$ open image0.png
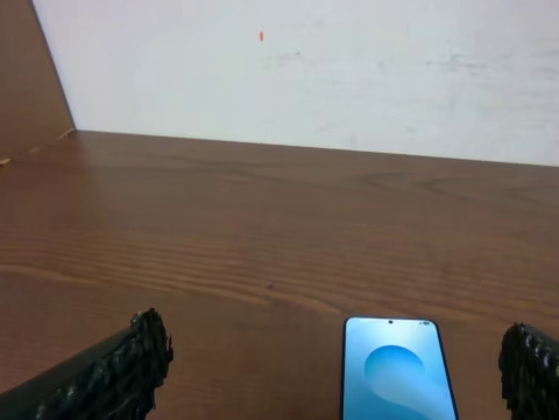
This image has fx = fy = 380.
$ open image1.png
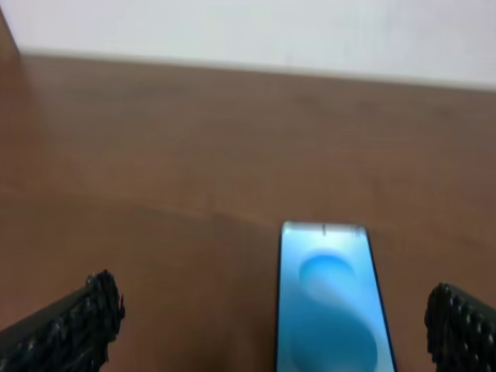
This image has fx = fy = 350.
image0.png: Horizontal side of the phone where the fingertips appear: left
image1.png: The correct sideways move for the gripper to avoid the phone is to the left.
